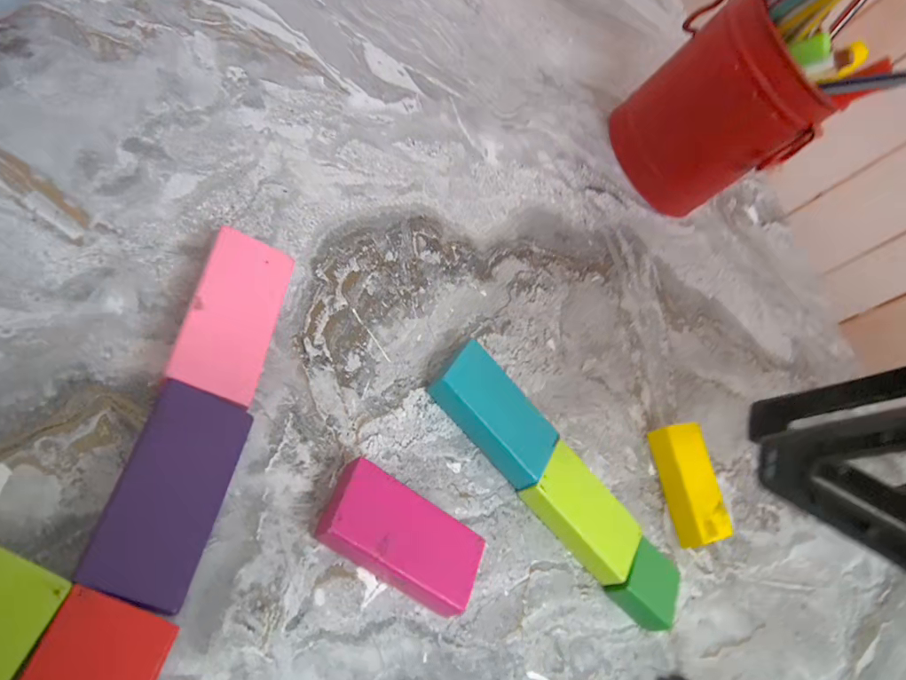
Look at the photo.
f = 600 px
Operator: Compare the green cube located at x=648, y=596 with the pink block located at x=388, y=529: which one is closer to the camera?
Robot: The pink block.
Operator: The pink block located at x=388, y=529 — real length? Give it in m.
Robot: 0.062 m.
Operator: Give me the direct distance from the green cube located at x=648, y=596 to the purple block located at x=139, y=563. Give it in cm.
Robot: 21.2 cm.
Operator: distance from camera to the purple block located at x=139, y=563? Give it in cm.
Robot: 16.5 cm.
